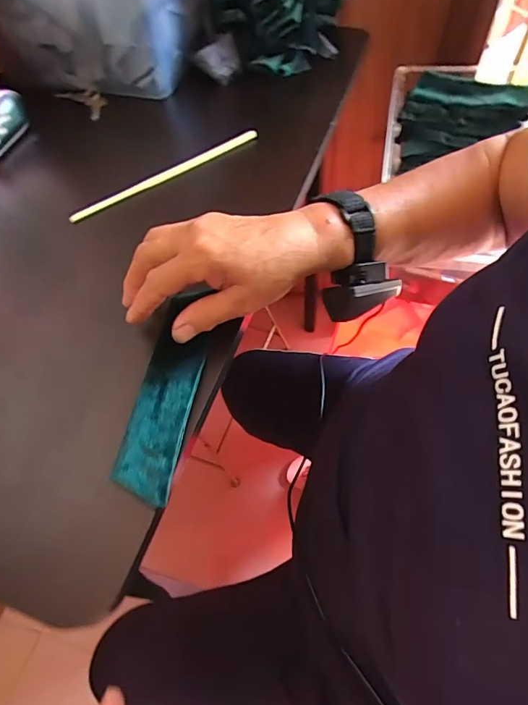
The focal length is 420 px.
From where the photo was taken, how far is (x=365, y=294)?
13.12 inches

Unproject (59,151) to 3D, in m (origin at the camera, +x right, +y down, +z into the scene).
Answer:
(-0.274, -0.267, 0.583)

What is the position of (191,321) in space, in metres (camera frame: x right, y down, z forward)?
(-0.054, -0.022, 0.319)

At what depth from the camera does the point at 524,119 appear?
0.636 meters

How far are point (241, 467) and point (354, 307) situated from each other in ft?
2.555

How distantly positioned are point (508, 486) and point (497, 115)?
26.78 inches

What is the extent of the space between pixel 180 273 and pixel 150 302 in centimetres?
3.5

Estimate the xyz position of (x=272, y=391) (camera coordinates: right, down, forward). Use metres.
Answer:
(0.012, 0.060, 0.622)

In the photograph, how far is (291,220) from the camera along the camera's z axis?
321mm

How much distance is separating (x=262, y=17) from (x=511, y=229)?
40.7 centimetres

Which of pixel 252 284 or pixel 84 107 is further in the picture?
pixel 84 107

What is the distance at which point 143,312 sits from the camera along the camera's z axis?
319mm

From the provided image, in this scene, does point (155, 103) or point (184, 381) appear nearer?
point (184, 381)

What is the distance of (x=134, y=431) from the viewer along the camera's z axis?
0.986 feet

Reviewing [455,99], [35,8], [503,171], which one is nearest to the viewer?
[503,171]

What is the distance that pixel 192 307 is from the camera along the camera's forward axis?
31.7 centimetres

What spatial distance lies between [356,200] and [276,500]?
33.17 inches

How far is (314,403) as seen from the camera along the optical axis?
0.605 m

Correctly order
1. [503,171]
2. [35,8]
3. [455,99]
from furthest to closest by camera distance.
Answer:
[455,99]
[35,8]
[503,171]

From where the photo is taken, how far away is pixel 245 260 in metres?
0.298

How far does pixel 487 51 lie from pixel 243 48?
0.394 m

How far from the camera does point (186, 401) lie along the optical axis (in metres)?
0.314
